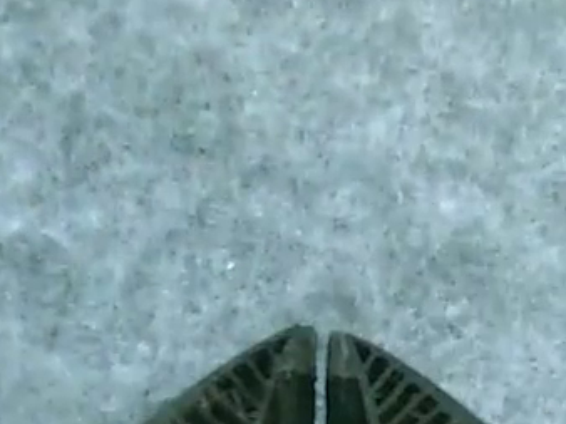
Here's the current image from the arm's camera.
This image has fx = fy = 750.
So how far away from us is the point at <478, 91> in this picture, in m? 0.140 meters.
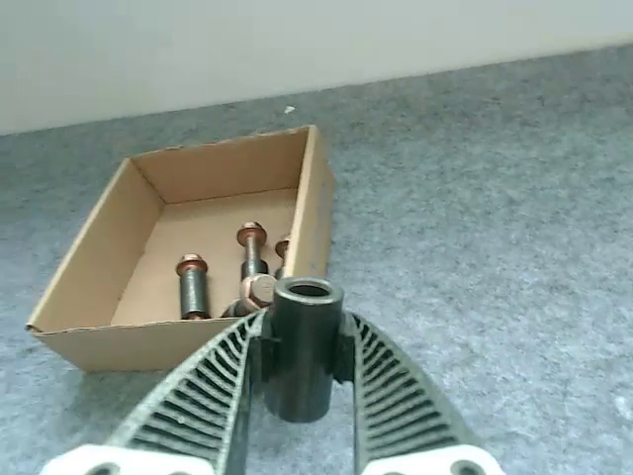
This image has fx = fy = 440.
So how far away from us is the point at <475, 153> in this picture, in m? 0.325 meters.
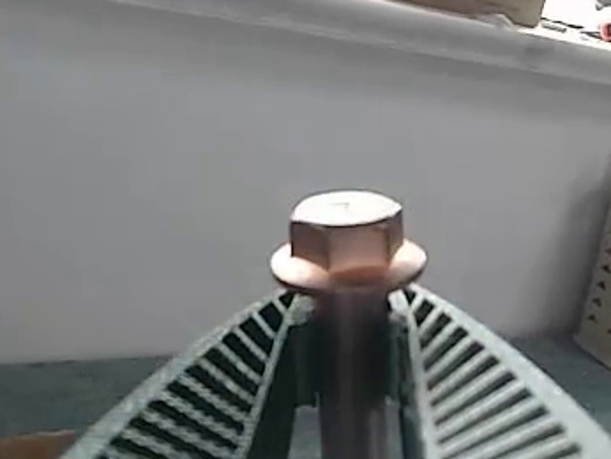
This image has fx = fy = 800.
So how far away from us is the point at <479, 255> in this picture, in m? 0.642 meters.
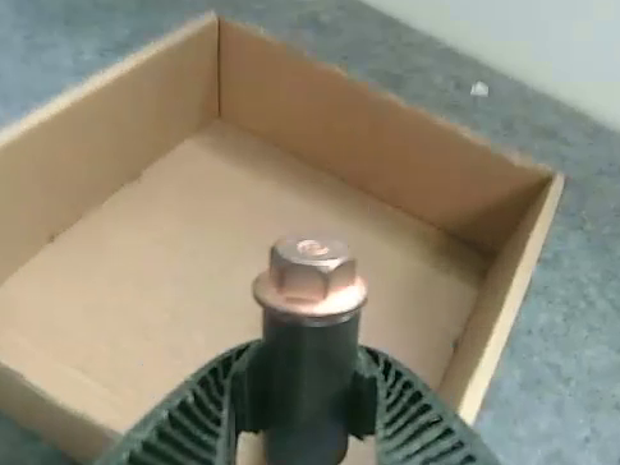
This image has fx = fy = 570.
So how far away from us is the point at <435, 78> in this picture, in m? 0.329 meters.
